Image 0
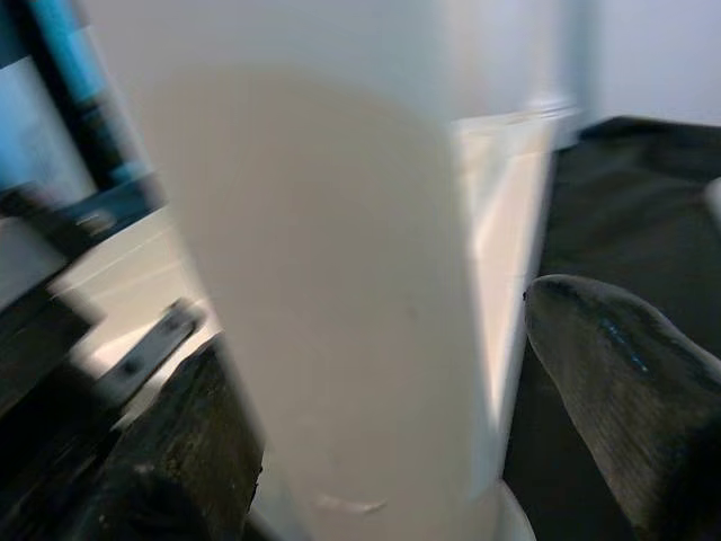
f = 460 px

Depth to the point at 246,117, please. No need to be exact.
~5cm.

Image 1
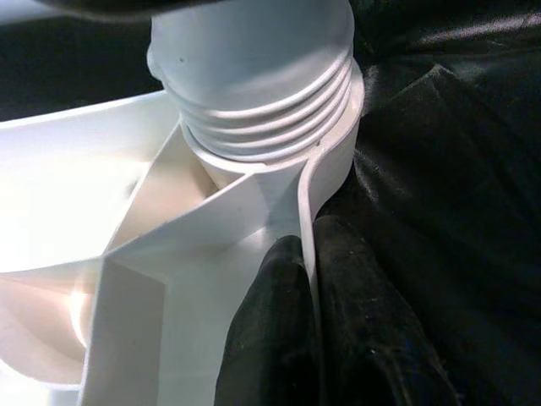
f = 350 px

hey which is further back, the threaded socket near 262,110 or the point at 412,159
The point at 412,159.

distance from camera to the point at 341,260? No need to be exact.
~7cm.

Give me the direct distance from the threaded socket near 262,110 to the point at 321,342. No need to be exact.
~5cm.

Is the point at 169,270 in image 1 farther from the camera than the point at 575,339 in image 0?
Yes.

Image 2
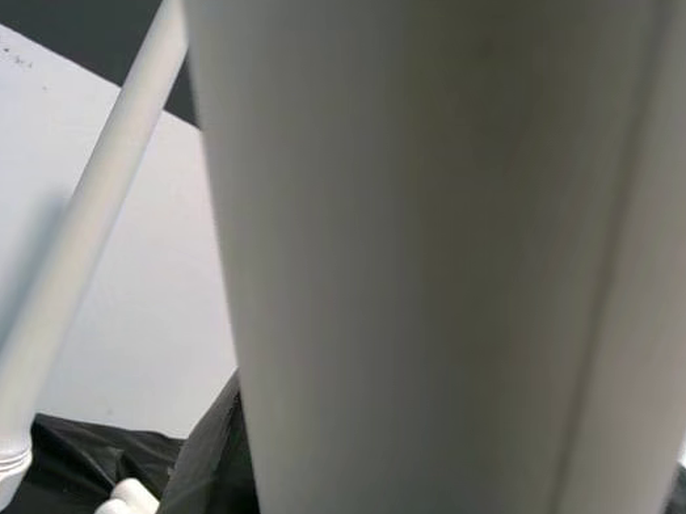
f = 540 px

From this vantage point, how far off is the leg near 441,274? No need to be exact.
~5cm.

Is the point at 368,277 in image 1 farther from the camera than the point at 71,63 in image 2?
No.

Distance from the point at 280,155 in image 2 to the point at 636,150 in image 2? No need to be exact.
~3cm.

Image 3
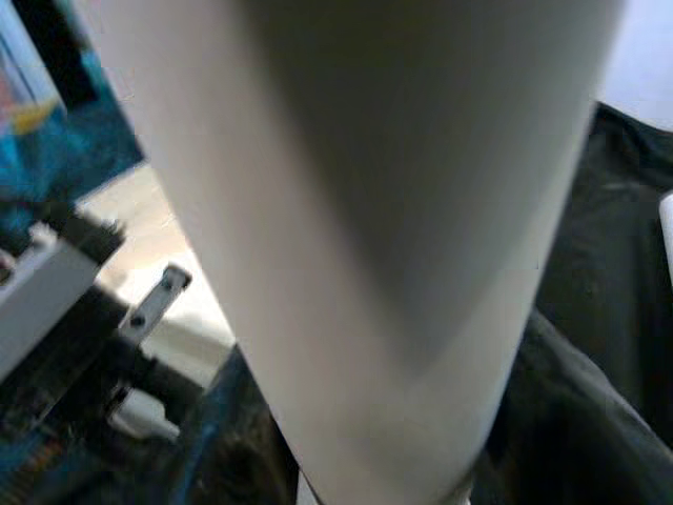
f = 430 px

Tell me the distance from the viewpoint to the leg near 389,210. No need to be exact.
~5cm.

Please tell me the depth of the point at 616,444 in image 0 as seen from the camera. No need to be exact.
~7cm.

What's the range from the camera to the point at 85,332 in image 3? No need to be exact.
~12cm.

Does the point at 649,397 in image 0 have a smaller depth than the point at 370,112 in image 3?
No.

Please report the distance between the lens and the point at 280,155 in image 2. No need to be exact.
~5cm.

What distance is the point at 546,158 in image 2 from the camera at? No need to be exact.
~5cm.

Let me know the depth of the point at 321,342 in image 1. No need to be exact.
~6cm.

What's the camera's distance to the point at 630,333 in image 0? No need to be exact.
~6cm.

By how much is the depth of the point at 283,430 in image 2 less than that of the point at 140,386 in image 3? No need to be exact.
8cm.

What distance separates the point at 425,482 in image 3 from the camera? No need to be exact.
~6cm.

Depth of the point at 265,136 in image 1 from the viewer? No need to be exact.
~8cm.

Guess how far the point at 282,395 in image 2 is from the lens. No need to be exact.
~6cm.

